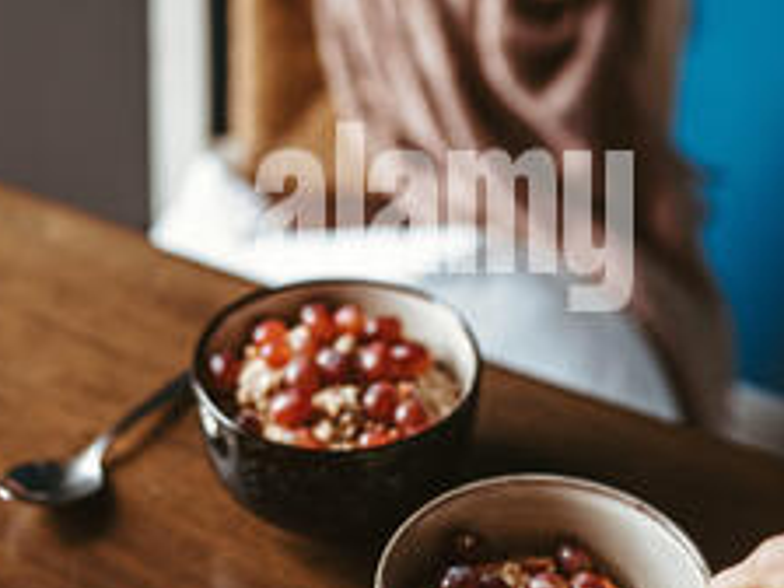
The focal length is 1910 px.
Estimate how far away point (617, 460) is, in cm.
98.9
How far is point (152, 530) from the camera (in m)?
0.944
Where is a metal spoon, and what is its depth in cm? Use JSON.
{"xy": [85, 460], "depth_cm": 97.4}
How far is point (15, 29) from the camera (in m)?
1.742
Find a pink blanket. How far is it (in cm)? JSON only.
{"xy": [526, 50], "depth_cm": 151.1}
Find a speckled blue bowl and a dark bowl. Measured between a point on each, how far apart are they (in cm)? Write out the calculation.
Speckled blue bowl: at (530, 533), depth ≈ 89.4 cm
Dark bowl: at (327, 470), depth ≈ 89.4 cm
Difference in the image plane ≈ 10.0 cm
Depth difference = 89.4 − 89.4 = 0.0 cm
Distance = √(difference in the image plane² + depth difference²) = √(10.0² + 0.0²) = 10.0 cm
